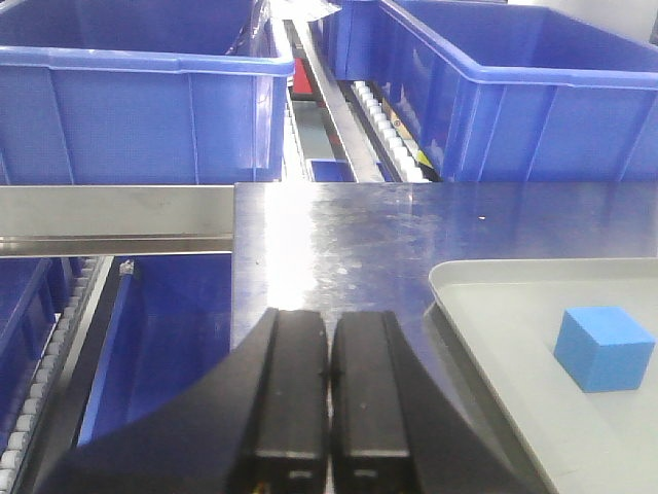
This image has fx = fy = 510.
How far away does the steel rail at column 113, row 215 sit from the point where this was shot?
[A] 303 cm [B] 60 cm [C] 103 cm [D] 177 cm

B

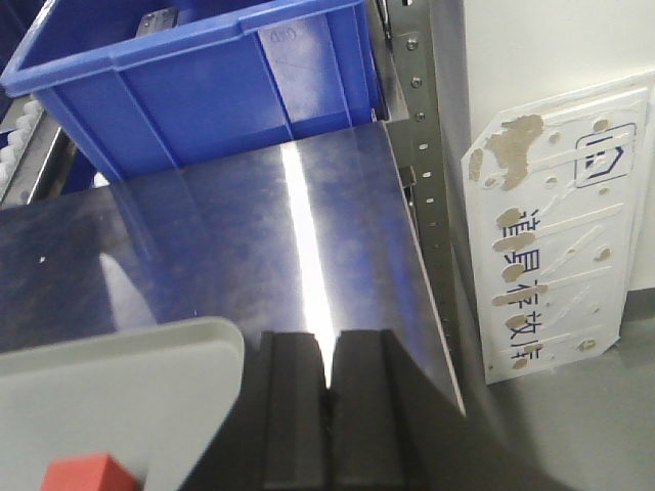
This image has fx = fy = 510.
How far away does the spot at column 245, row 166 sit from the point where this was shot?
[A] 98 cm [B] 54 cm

B

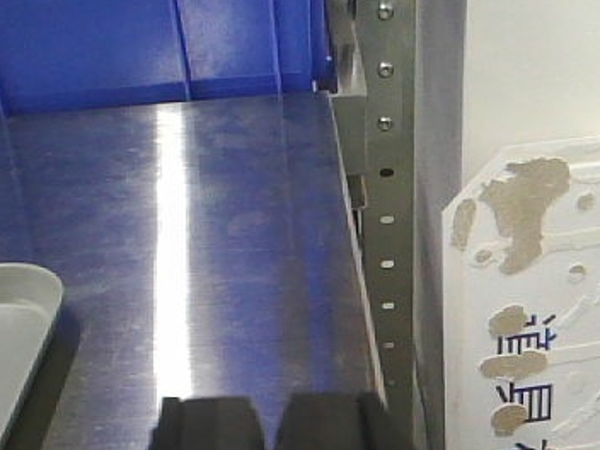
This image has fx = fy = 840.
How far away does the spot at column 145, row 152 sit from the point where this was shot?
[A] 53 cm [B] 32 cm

A

